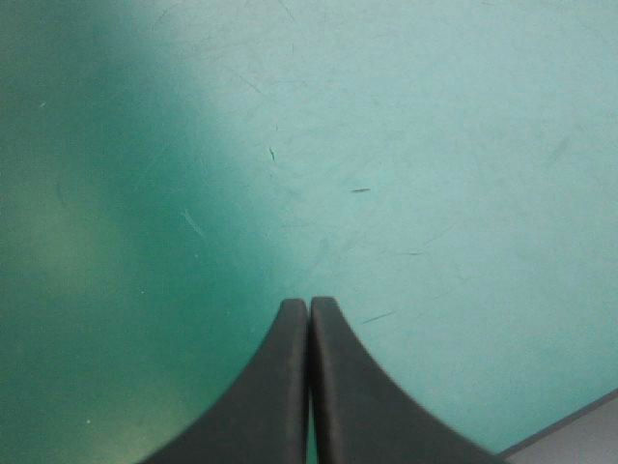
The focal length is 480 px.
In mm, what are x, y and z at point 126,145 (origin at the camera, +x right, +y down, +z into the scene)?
(-99, -35, 265)

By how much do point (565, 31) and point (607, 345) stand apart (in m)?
0.164

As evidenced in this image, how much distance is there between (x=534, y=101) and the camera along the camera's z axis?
247 millimetres

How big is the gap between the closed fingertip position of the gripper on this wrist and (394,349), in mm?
103

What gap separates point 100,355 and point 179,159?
104 mm

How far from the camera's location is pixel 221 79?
10.79 inches

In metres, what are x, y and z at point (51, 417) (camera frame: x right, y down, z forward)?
(-0.114, 0.094, 0.216)

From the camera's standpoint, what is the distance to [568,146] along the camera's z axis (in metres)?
0.236

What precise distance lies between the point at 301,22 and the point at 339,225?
0.423ft

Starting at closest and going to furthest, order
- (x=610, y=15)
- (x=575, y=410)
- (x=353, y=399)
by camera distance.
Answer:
1. (x=353, y=399)
2. (x=575, y=410)
3. (x=610, y=15)

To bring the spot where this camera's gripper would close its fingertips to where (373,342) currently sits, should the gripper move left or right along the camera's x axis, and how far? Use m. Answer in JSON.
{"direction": "right", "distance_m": 0.029}

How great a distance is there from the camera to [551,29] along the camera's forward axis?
26.1 centimetres

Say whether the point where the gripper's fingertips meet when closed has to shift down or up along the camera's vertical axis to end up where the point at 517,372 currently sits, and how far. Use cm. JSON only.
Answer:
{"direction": "down", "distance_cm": 3.8}

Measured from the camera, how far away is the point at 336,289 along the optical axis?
223 mm

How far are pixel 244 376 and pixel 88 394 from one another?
171mm

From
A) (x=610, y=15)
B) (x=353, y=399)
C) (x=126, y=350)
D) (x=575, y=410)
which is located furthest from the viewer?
(x=610, y=15)

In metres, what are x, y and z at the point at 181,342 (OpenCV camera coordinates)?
(-0.057, 0.062, 0.222)

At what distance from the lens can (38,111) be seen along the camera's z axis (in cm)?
27.9

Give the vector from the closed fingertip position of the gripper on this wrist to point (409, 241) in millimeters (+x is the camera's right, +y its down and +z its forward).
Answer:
(48, -16, 108)

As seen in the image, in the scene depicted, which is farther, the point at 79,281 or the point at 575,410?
the point at 79,281

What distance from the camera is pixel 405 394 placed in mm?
76

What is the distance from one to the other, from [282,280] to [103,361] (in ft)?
0.295

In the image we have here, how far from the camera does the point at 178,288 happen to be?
0.231 m

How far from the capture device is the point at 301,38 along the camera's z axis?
279mm

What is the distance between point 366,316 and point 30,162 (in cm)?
20.1

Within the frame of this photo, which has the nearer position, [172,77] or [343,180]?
[343,180]
